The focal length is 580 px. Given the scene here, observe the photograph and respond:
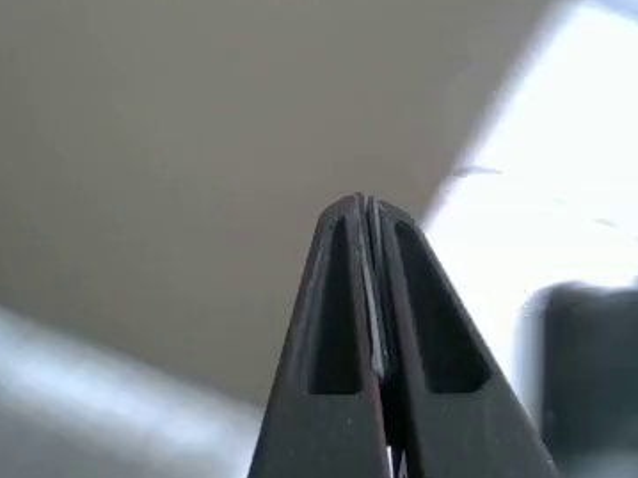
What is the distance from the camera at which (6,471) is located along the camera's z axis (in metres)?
0.65

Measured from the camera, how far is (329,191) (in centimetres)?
44.0

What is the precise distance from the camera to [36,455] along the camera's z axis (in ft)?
2.22

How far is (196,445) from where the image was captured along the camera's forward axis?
757 mm
